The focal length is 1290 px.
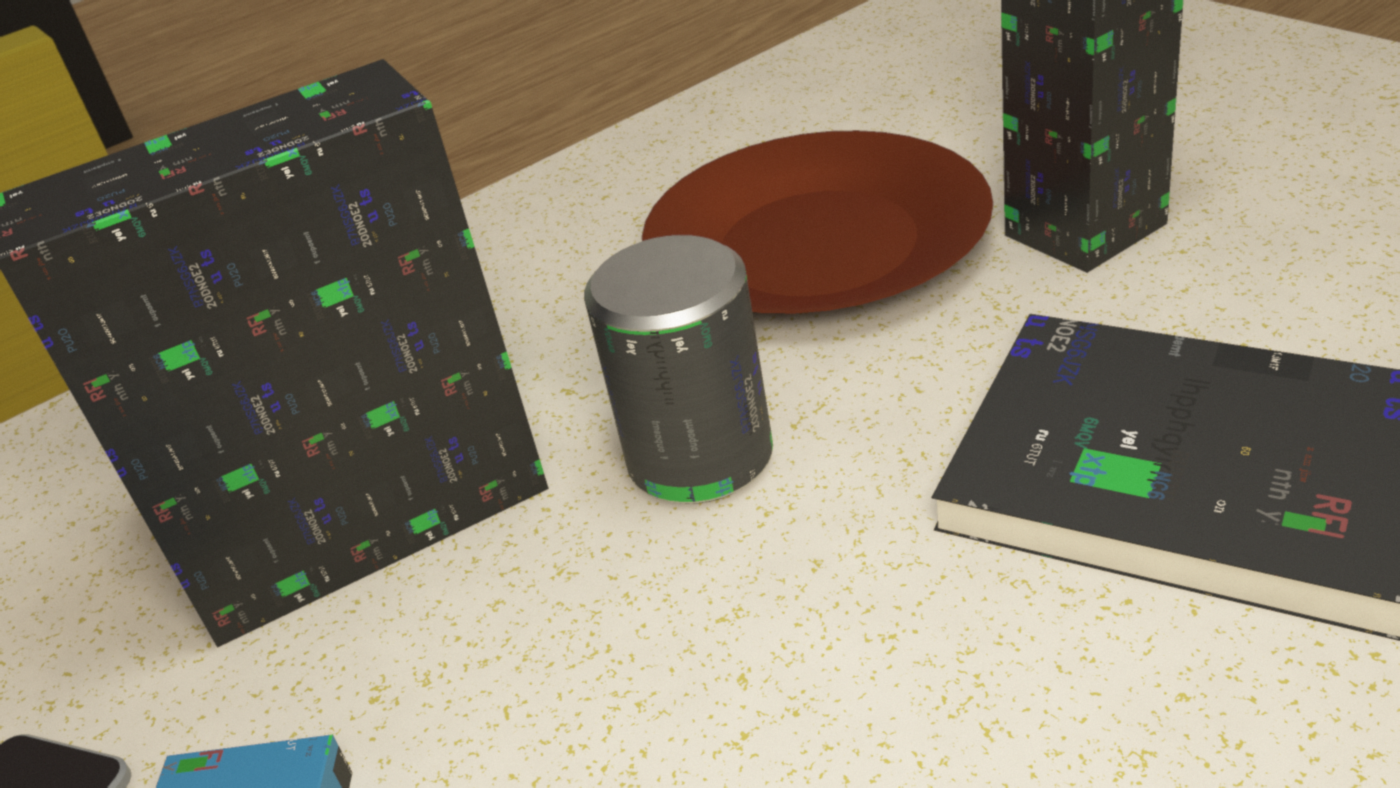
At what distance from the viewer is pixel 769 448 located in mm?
629

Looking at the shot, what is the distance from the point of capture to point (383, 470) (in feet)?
1.942

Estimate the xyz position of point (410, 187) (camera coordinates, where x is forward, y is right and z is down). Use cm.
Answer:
(53.2, -11.9, -8.5)

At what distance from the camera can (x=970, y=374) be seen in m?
0.666

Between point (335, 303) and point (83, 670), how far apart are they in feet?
0.719

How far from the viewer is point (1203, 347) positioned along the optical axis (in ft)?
2.037

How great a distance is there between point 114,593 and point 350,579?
0.125 m

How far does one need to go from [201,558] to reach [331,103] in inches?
8.11

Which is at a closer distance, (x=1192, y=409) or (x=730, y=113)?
(x=1192, y=409)

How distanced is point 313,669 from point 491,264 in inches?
13.05

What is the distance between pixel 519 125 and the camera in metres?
3.166

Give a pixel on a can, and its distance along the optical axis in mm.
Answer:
(681, 367), 567 mm

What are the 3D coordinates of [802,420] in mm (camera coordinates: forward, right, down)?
(658, 52, 13)

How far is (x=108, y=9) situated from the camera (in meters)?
4.435

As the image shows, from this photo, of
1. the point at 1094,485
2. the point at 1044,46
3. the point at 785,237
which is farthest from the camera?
the point at 785,237

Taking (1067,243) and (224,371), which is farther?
(1067,243)

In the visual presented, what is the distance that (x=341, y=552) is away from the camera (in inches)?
23.71

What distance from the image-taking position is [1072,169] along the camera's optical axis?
0.691m
